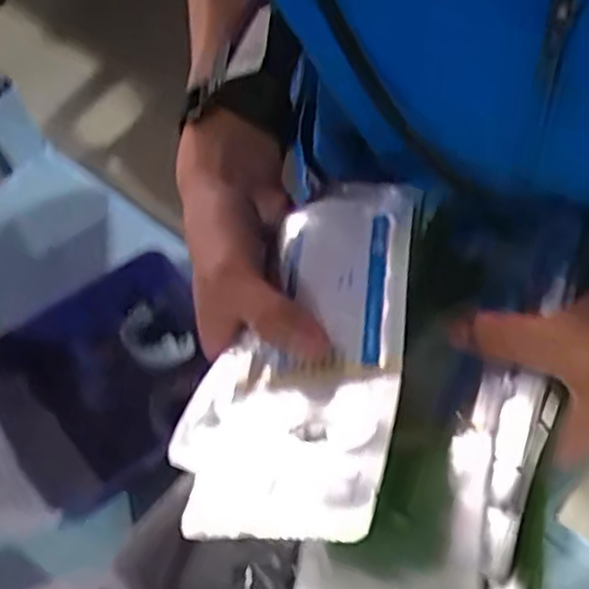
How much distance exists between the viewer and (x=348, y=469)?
298 millimetres

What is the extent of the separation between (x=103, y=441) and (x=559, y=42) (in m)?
0.465

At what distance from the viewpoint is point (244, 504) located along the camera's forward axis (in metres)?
0.304

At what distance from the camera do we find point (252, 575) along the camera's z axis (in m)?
0.503

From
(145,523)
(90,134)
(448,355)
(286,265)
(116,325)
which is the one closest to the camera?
(448,355)

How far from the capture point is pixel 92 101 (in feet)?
5.541

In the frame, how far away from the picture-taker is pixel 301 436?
32.0 centimetres

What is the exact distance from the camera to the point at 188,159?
15.98 inches

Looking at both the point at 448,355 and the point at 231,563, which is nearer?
the point at 448,355

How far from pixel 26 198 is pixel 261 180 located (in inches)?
13.28

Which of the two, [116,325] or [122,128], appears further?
[122,128]

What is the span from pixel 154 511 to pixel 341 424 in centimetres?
23.5

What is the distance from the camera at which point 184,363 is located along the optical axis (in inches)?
23.05

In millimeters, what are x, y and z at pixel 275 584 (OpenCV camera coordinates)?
(-13, 201, 506)

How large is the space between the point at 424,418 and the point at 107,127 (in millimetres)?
1507

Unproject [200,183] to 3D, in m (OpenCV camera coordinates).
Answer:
(-0.051, -0.060, 0.394)

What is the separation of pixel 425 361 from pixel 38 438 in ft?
1.142

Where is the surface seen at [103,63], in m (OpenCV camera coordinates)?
(-0.443, -0.536, 1.712)

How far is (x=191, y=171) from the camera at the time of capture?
0.400 metres

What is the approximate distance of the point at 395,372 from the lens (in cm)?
31.8

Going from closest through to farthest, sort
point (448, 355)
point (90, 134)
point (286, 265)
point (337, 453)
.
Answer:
point (337, 453)
point (448, 355)
point (286, 265)
point (90, 134)

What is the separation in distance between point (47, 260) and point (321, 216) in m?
0.345

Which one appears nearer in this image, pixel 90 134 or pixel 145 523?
pixel 145 523
